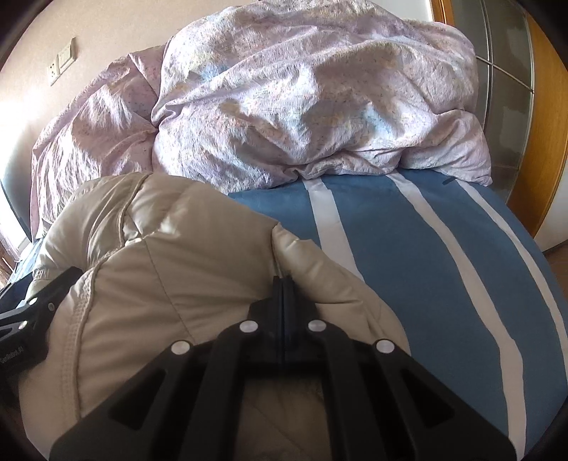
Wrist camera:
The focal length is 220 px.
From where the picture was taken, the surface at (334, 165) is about 30.0 centimeters away.
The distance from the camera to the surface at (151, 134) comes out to 31.6 centimeters.
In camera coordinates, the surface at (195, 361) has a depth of 6.1 centimeters.
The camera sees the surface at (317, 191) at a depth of 28.3 centimeters.
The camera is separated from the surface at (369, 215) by 23.7 centimeters.
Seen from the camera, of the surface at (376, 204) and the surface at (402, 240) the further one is the surface at (376, 204).
